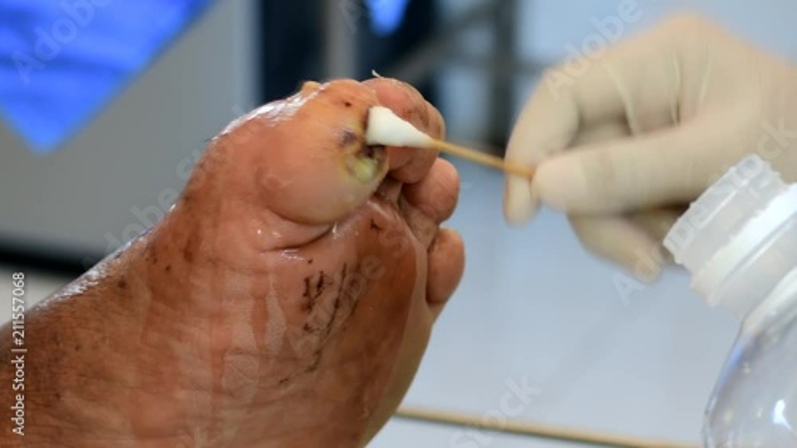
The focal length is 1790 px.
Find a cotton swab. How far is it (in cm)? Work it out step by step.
Position in the image: (418, 139)
Edges: (369, 123), (533, 174)
Span in the image = sqrt((533 - 369)^2 + (174 - 123)^2) = 172 px
True span ≈ 5.2 cm
Distance from the camera = focal length * true span / span in the image = 1790 * 5.2 / 172 = 54.1 cm
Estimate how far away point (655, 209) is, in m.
0.590
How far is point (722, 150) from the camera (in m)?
0.573
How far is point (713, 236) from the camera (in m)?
0.513
